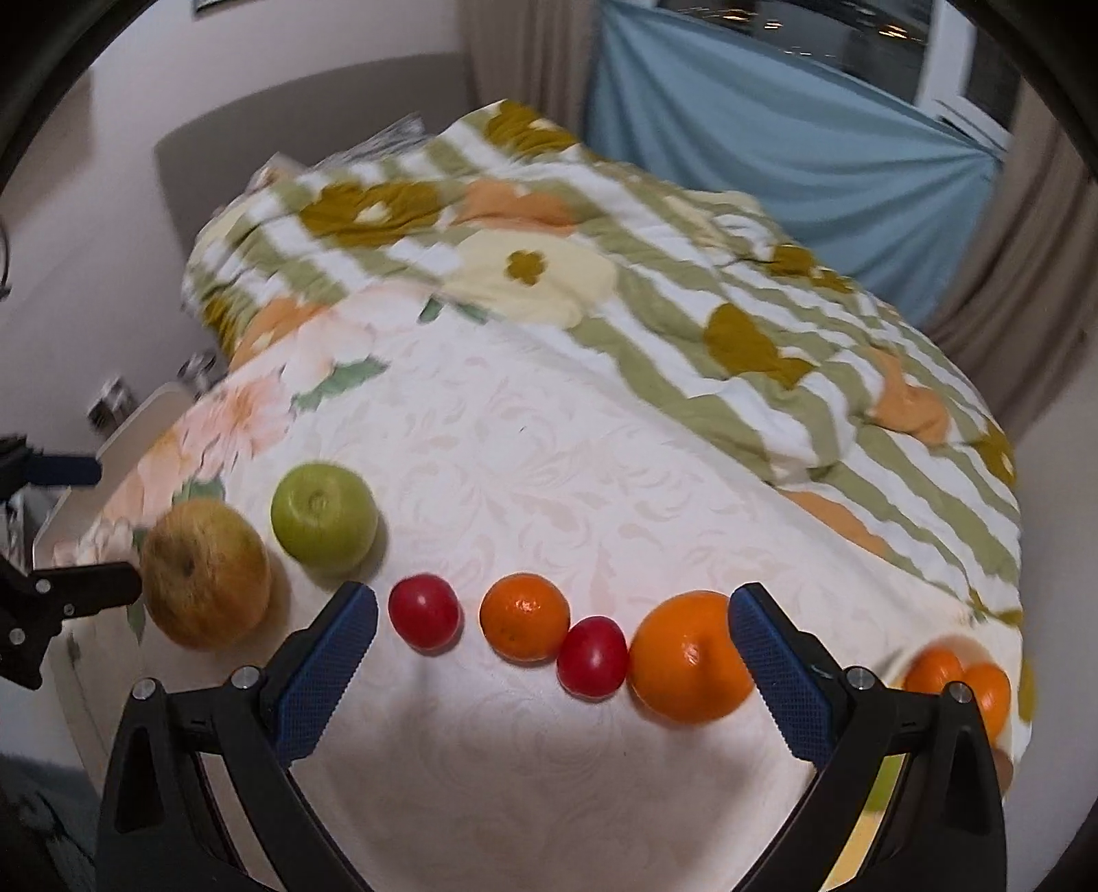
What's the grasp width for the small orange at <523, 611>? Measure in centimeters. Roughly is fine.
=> 4 centimeters.
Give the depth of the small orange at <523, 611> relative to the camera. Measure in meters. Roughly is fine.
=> 0.16 meters.
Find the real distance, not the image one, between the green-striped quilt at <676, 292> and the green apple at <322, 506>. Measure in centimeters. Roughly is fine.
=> 61 centimeters.
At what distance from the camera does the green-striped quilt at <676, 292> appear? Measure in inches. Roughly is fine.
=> 24 inches.
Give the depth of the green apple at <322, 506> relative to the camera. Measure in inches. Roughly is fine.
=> 6 inches.
